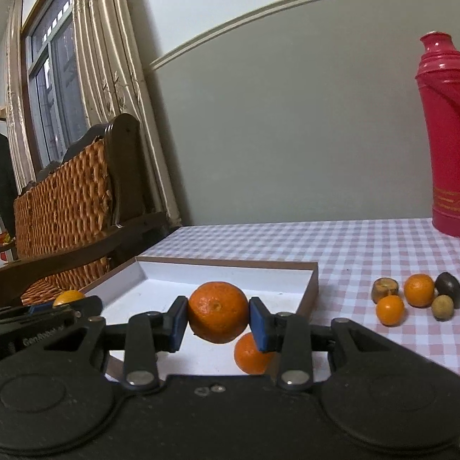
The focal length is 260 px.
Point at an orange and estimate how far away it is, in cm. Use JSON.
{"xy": [218, 310], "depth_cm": 12.3}
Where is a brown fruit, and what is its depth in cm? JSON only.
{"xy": [385, 286], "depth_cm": 24.6}
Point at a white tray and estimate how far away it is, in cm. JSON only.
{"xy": [147, 283], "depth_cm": 45.4}
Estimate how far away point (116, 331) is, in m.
0.087
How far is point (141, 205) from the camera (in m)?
0.775
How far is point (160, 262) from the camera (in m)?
0.436
